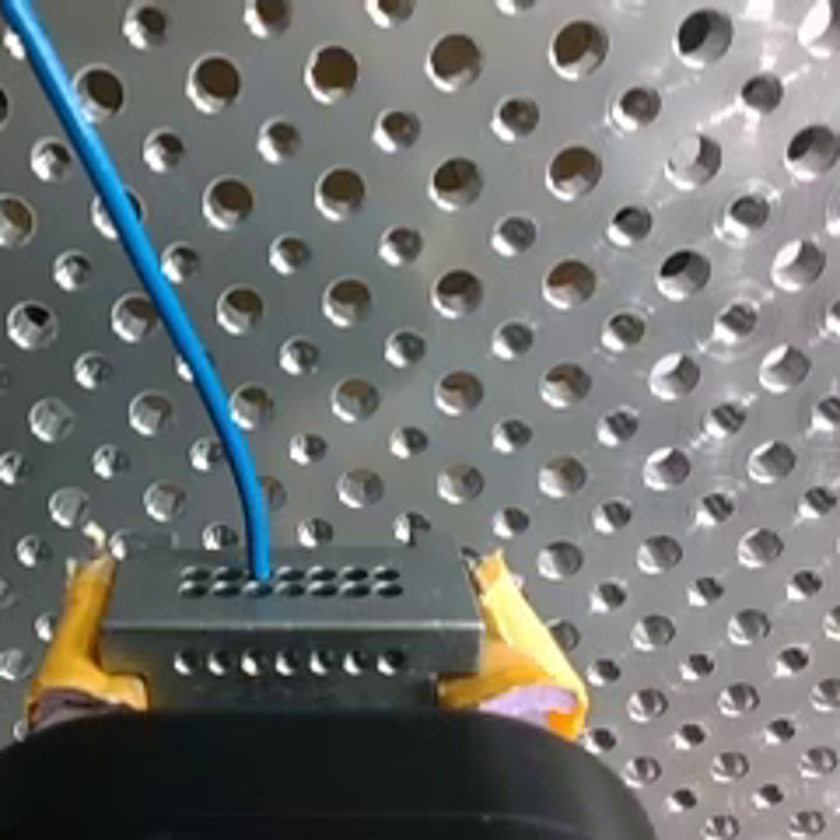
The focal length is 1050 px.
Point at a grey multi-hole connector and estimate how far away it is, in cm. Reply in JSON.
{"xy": [334, 638], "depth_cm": 11.3}
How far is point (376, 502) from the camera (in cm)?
21.6
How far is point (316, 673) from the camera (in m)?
0.12
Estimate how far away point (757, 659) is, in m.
0.23
